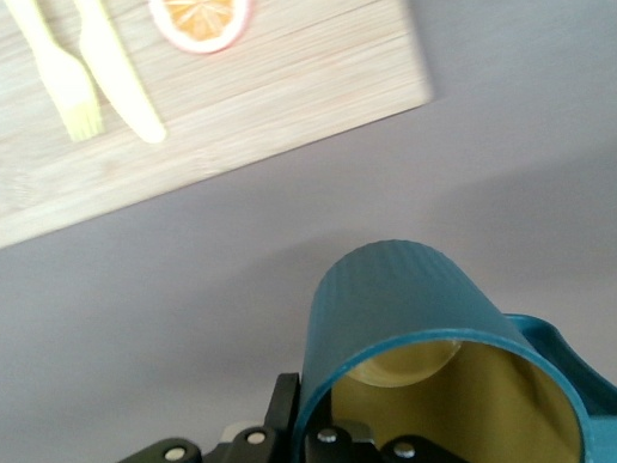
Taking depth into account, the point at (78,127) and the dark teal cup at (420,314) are 263 mm apart.
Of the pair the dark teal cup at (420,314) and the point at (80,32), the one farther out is the point at (80,32).
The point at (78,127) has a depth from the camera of 302 mm.
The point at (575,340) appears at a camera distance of 312 mm.
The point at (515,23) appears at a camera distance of 267 mm.
